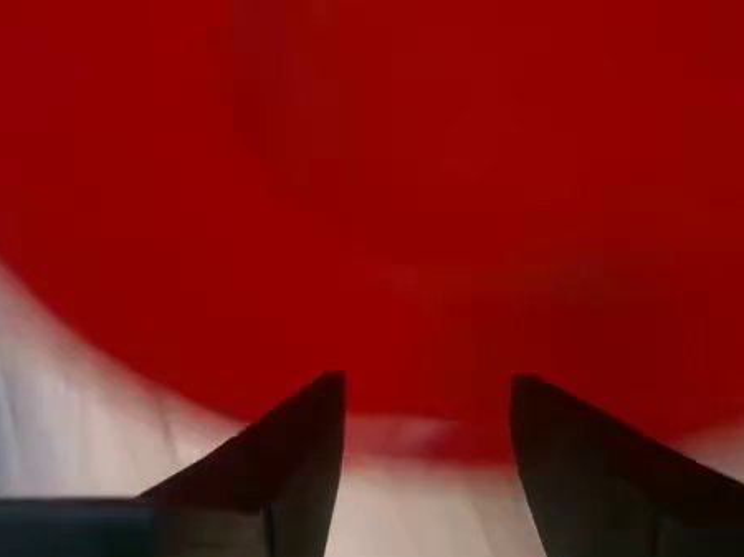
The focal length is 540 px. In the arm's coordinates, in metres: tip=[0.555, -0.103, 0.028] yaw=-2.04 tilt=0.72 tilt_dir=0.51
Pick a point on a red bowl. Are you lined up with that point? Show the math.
Red bowl: at (409, 199)
Going straight down, the gripper lands at: (494, 379)
Gap right in the picture ~ -0.024 m
Gap up in the picture ~ 0.046 m
Picture right, in the arm's axes = (cos(yaw), sin(yaw)) = (cos(-2.04), sin(-2.04)) = (-0.452, -0.892)
Picture up, in the arm's axes = (-sin(yaw), cos(yaw)) = (0.892, -0.452)
Move = gap right * picture right + gap up * picture up = -0.024 * (-0.452, -0.892) + 0.046 * (0.892, -0.452) = (0.052, 0.001) m
Goal = tip + move = (0.555, -0.103) + (0.052, 0.001) = (0.607, -0.102) m
Length of the move = sqrt(0.052**2 + 0.001**2) = 0.052 m
Lined up (within 0.02 m)? 0.052 >= 0.02, so no
